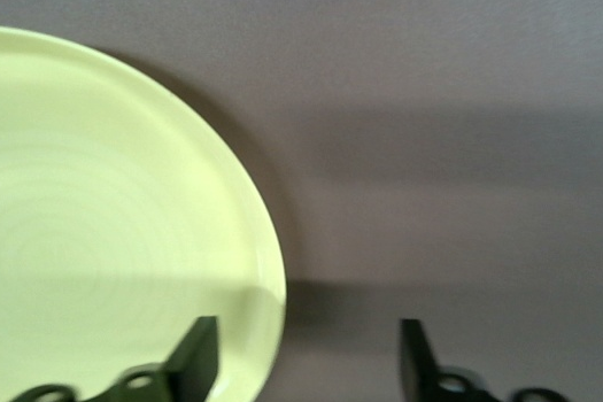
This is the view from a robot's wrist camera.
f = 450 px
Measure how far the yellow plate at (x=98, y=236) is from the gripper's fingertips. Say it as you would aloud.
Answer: Ninety-one millimetres
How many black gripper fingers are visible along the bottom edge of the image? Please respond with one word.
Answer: Two
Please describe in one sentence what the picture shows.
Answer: A yellow-green plate rests on a plain grey surface, partly outside the left side of the frame.
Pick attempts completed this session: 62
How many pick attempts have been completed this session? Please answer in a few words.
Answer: 62 pick attempts
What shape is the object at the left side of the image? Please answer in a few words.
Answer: Round, partly cut off
